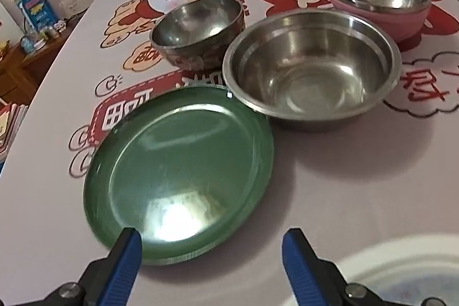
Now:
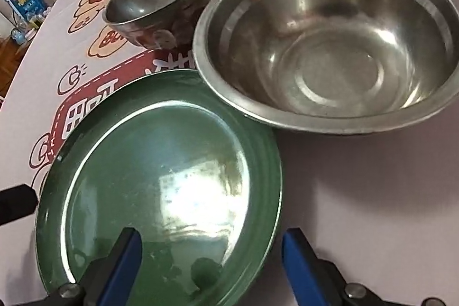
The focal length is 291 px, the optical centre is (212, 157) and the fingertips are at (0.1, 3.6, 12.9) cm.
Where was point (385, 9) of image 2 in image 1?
[348, 52]
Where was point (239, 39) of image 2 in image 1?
[251, 67]
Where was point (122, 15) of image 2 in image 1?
[164, 41]
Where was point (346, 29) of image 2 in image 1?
[321, 65]
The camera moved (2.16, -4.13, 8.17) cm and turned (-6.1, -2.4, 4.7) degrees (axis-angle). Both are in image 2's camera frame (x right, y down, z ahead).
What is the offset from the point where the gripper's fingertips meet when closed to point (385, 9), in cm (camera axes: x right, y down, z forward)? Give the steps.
Match in image 1: (348, 52)
Lens distortion: too large to triangulate
Depth ≈ 14.4 cm
Right of the camera ≈ 11.1 cm
Down from the camera ≈ -9.5 cm
Offset = (right, down, depth) - fingertips = (11.1, -9.5, 14.4) - (0.1, 3.6, 12.9) = (11.0, -13.1, 1.5) cm
Between the fingers? no
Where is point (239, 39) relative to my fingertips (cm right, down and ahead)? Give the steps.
Match in image 1: (251, 67)
Lens distortion: small
Corrected for the turn = (251, 67) rotated by (6.1, 2.4, -4.7) degrees = (256, 28)
Disparity in x = 256 - 239 = 17 px
Pixels from centre = 256 - 212 = 44 px
Depth = (focal length · move right - pixels from centre · move ahead) / disparity = (291 · 2.16 - 44 · 8.17) / 17 = (628.56 - 359.48) / 17 = 269.08 / 17 = 15.8 cm
Right of the camera ≈ 1.6 cm
Down from the camera ≈ -6.9 cm
Offset = (right, down, depth) - fingertips = (1.6, -6.9, 15.8) - (0.1, 3.6, 12.9) = (1.5, -10.5, 2.9) cm
Between the fingers? no
